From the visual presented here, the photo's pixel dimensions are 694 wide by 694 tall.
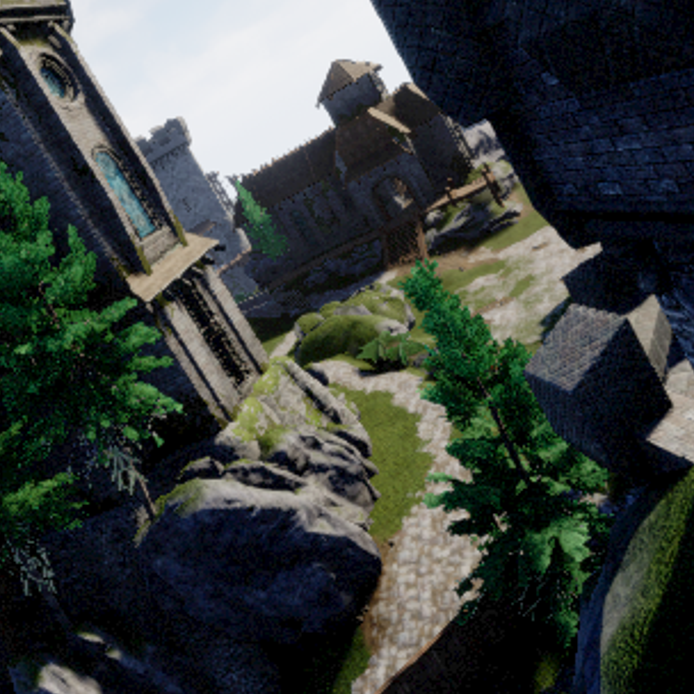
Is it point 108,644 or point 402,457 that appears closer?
point 108,644

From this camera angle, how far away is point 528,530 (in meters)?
18.7

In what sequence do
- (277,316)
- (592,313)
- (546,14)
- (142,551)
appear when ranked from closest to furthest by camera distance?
(546,14) < (592,313) < (142,551) < (277,316)

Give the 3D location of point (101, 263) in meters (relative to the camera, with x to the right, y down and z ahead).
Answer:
(-8.83, -3.00, 24.86)

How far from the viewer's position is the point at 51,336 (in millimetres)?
19465

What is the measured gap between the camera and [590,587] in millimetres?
13653

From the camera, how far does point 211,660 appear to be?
25.2m

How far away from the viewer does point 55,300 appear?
63.9 ft

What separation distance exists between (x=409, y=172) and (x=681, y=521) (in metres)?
53.7

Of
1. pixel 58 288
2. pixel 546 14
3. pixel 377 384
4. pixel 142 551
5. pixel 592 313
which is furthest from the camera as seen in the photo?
pixel 377 384

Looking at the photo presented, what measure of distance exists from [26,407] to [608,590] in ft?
54.5

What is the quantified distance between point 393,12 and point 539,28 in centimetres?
244

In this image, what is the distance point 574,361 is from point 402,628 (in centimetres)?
1499

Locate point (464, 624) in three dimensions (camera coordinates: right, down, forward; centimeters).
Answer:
(290, 730, 2107)

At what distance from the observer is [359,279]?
194 feet

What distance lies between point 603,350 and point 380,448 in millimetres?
21521

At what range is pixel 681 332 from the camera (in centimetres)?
894

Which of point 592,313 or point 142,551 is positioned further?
point 142,551

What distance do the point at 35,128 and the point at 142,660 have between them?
60.3ft

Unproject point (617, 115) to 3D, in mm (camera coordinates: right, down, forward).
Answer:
(2267, -2028, 6609)

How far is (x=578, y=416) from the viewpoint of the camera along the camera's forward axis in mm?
11053

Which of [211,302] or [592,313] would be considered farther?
[211,302]

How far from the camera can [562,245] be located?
4929 centimetres
